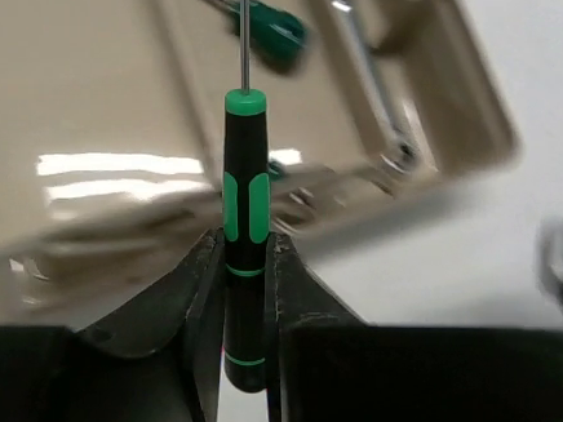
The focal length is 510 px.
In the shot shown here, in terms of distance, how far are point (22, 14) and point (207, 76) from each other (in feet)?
0.400

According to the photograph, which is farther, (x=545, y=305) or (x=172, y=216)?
(x=545, y=305)

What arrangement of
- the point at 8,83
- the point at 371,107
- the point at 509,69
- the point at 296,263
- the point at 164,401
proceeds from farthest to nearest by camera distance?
the point at 509,69, the point at 371,107, the point at 8,83, the point at 296,263, the point at 164,401

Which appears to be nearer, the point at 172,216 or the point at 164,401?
the point at 164,401

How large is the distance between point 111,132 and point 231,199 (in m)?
0.167

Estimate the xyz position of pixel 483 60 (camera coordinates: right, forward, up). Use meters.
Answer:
(0.167, 0.415, 0.125)

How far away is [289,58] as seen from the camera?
34.6cm

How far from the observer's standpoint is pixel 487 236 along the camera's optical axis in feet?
1.674

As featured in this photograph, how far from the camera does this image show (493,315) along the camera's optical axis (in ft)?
1.632

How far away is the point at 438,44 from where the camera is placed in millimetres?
457

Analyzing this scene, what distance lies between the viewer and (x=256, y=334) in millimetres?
133

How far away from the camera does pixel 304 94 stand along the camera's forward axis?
36.0cm

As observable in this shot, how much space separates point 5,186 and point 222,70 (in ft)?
0.542

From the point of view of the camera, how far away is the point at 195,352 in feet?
0.264

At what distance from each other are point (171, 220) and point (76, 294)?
195 mm

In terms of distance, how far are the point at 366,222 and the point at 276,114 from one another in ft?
0.588

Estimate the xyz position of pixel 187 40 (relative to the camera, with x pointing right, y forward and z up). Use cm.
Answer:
(-6.6, 35.0, 12.0)

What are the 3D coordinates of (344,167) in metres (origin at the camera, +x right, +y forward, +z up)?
(0.043, 0.352, 0.031)

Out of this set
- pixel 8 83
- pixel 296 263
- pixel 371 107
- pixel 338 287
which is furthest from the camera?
pixel 338 287

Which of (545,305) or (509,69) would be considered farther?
(509,69)

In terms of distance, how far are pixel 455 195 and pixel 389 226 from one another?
0.078m

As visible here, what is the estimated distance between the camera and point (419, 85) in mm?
505

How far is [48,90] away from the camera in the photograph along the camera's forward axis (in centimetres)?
26.4
